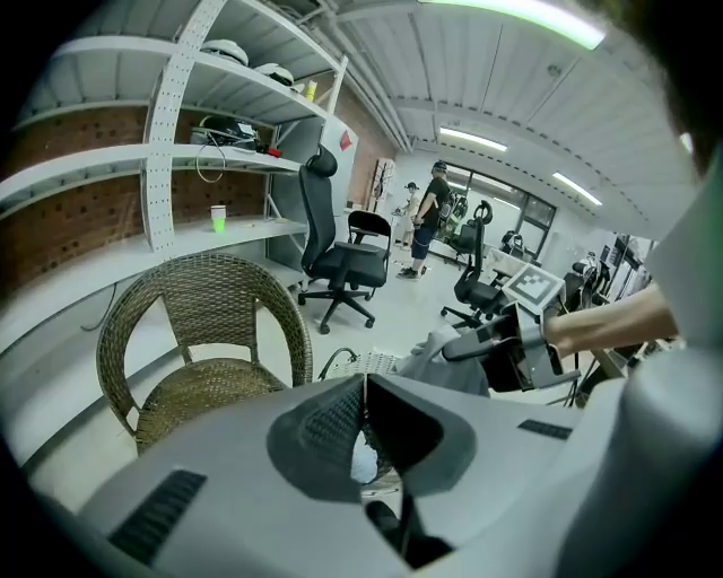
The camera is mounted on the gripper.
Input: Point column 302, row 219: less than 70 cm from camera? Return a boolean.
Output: false
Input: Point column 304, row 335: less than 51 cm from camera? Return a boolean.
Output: true
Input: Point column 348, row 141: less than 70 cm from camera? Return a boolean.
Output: false
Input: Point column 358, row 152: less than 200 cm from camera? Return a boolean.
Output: false
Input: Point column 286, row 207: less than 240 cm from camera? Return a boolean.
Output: true
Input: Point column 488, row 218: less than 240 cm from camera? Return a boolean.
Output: true
